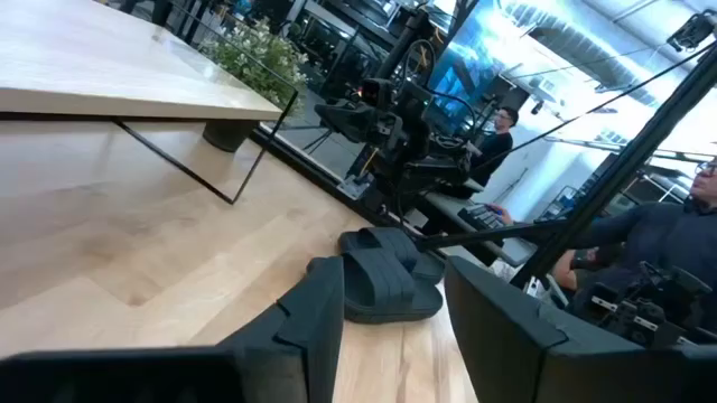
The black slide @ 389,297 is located 14.1 inches from the end effector's fingertips.
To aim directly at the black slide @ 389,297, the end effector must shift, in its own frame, down.
